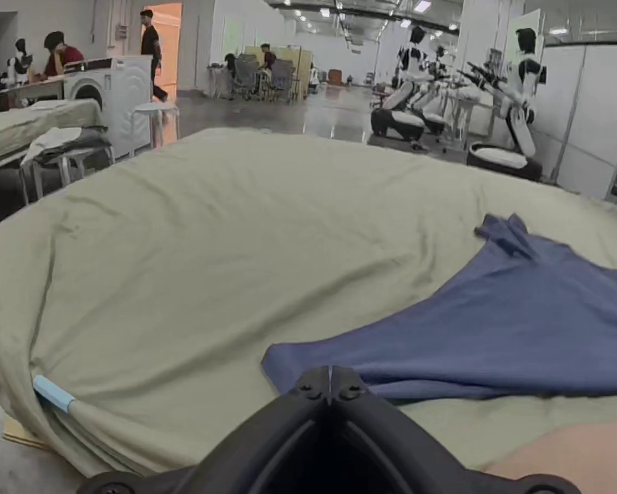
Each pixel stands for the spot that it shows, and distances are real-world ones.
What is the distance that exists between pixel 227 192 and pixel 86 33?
8.240 metres

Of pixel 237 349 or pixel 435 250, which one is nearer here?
pixel 237 349

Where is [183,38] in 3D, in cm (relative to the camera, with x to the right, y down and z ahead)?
(-304.7, -484.5, 599.1)

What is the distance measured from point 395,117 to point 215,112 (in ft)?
10.161

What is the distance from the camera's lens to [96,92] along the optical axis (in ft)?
6.369

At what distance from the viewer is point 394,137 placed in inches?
154.17

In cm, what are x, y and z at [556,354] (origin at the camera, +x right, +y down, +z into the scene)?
(27.7, 12.6, 26.9)

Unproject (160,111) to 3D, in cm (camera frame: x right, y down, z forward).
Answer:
(-105.4, -93.1, 192.5)

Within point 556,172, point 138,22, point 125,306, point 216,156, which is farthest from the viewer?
point 138,22

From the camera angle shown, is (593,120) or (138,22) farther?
(138,22)

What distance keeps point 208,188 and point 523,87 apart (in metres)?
2.770

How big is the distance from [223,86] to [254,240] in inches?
287.18

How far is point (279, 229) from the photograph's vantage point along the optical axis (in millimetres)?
490

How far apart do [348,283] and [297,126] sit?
4324 mm

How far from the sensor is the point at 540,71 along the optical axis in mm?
1885

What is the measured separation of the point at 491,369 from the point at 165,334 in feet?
1.037

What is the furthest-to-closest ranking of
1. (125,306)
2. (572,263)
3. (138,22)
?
(138,22) > (572,263) > (125,306)

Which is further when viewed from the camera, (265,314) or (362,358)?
(265,314)

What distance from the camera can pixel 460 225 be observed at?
0.580 metres

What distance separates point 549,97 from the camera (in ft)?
9.841

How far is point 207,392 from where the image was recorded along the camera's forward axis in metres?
0.233

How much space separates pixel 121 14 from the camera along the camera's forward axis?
5275 mm

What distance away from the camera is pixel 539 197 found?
866mm
